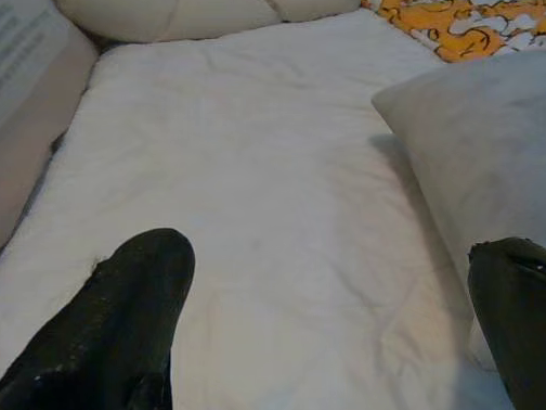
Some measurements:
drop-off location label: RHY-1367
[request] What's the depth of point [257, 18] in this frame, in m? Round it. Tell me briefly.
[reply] 1.13 m or so.
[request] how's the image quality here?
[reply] a bit dim, soft and grainy
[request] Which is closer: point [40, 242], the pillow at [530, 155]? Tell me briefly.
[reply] It's the pillow at [530, 155].
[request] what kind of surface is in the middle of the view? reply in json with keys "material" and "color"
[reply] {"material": "fabric", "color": "off-white"}
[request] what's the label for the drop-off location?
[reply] RHY-1367
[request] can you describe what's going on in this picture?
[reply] two dark gripper fingers reach in from the bottom corners over a pale, slightly wrinkled cloth surface. there's a plump grey pillow on the right, more pale padded shapes along the left and back, and a bit of orange and white patterned fabric in the top right corner. nothing is being held between the fingers.
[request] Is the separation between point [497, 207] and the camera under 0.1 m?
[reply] no
